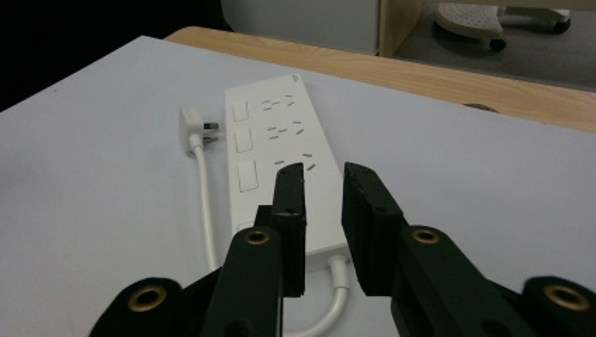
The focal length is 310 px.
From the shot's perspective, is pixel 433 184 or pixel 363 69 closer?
pixel 433 184

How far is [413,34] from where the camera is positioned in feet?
5.533

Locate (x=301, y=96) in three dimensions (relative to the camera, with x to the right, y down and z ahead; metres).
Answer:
(0.004, -0.071, 0.303)

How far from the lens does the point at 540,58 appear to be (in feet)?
4.528

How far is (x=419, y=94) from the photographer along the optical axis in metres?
0.319

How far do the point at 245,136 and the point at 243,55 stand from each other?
25.8 cm

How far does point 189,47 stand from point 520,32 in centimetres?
176.8

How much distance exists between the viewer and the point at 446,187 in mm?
236

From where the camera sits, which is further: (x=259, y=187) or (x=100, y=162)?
(x=100, y=162)

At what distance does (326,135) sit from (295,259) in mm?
225

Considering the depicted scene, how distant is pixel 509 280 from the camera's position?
0.602 ft

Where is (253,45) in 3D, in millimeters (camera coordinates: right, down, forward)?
(-72, -201, 500)

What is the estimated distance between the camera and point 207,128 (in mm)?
302

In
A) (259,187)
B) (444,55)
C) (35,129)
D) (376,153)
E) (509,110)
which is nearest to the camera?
(259,187)

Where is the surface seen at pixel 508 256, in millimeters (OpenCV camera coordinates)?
(134, 56, 193)

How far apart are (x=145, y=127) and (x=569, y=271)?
0.393 meters

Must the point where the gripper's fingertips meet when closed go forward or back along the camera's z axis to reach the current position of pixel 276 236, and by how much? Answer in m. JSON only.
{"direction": "back", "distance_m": 0.041}

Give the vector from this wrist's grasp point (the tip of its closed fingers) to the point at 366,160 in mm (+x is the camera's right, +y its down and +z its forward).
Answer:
(51, -13, 154)

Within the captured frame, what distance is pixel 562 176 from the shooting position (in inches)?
9.00

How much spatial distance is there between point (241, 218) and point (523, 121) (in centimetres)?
26.2

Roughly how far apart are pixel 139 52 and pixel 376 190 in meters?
0.536

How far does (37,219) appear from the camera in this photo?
0.273m

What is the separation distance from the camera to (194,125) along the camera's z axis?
28.3cm

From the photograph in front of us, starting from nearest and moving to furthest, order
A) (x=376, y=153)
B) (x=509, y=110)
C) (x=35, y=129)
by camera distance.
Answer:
(x=376, y=153) < (x=509, y=110) < (x=35, y=129)

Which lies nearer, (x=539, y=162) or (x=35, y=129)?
(x=539, y=162)

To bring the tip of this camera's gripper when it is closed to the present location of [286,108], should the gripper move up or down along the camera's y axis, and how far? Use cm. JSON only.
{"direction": "up", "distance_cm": 6.3}

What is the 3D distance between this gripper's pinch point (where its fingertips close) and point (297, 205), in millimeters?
32
